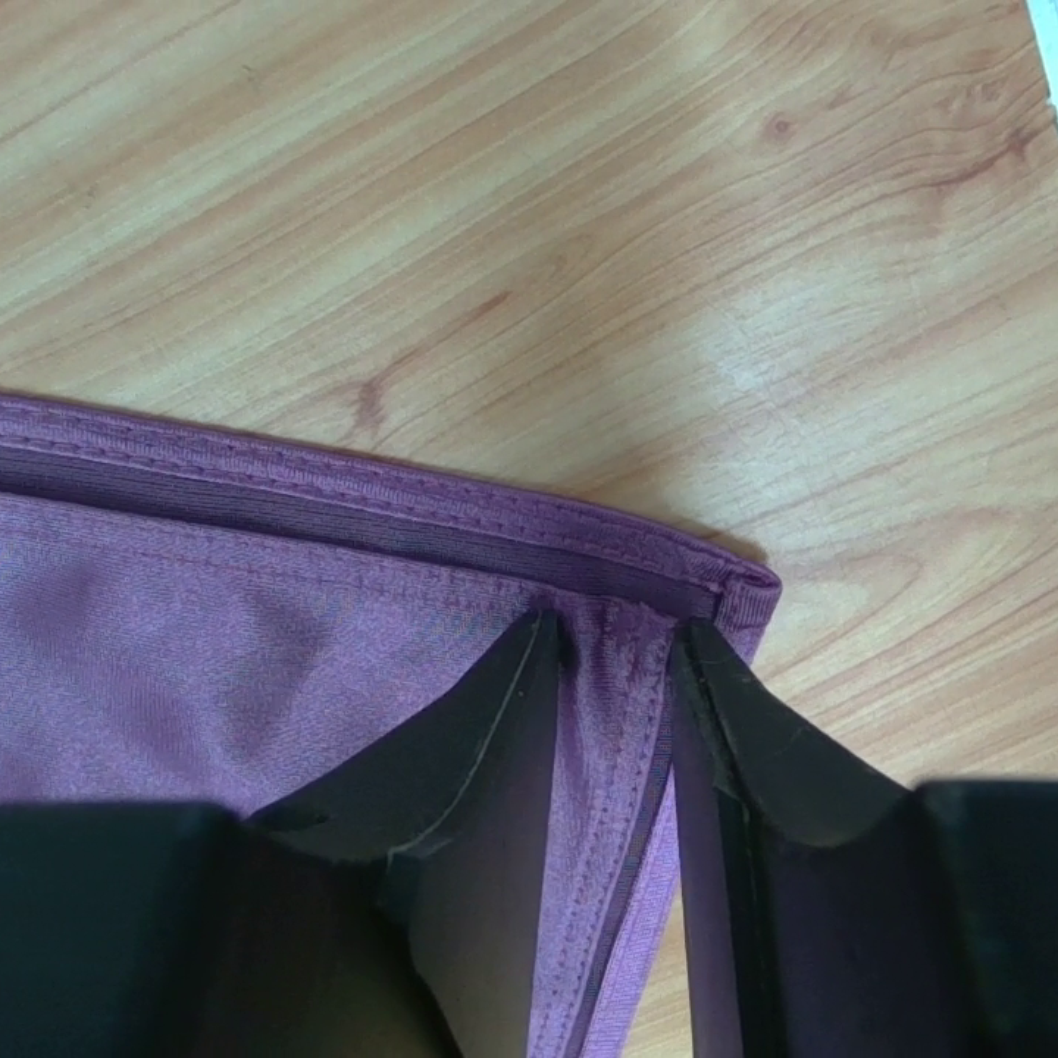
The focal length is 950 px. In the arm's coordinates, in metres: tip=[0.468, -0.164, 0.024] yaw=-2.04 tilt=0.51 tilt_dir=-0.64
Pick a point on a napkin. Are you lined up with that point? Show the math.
Napkin: pixel (16, 597)
Spot straight below the gripper: (606, 622)
Gap right in the picture ≈ -0.091 m
Gap up in the picture ≈ 0.008 m
Picture right, in the arm's axes = (cos(yaw), sin(yaw)) = (cos(-2.04), sin(-2.04)) = (-0.452, -0.892)
Picture up, in the arm's axes = (-sin(yaw), cos(yaw)) = (0.892, -0.452)
Move = gap right × picture right + gap up × picture up = -0.091 × (-0.452, -0.892) + 0.008 × (0.892, -0.452) = (0.048, 0.078) m
New position = tip + move = (0.468, -0.164) + (0.048, 0.078) = (0.516, -0.086) m
Distance to move = √(0.048² + 0.078²) = 0.092 m
Lined up (within 0.02 m)? 0.092 ≥ 0.02, so no
